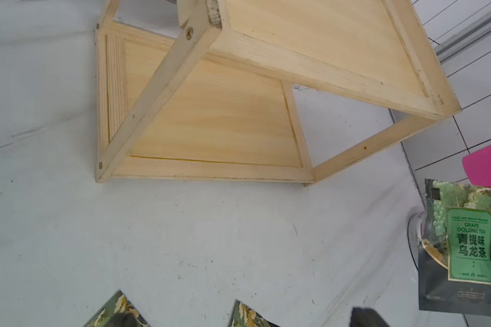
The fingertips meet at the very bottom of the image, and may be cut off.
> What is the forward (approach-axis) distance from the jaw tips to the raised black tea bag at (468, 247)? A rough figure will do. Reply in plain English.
12 centimeters in the pointing direction.
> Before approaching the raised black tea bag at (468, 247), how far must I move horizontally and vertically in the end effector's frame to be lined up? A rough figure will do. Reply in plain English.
Move the gripper 17 centimeters right and 9 centimeters down.
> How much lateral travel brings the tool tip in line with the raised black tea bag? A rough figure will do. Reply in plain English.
Something like 17 centimeters right.
